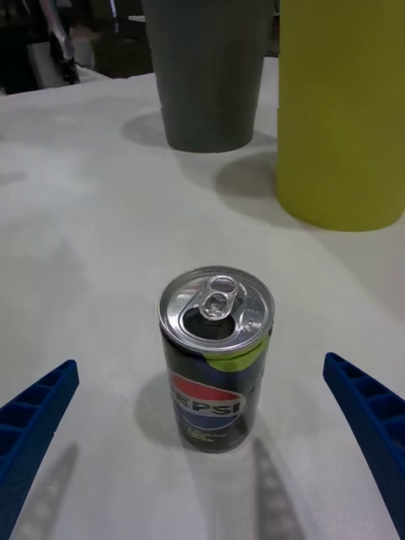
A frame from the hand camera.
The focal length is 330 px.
[request] Width across the can seen at (216, 358), please.
A: 45mm B: 78mm
[reply] A
[request] How far from the camera would you say the can seen at (216, 358) is?
A: 132mm B: 495mm C: 256mm D: 68mm
[reply] A
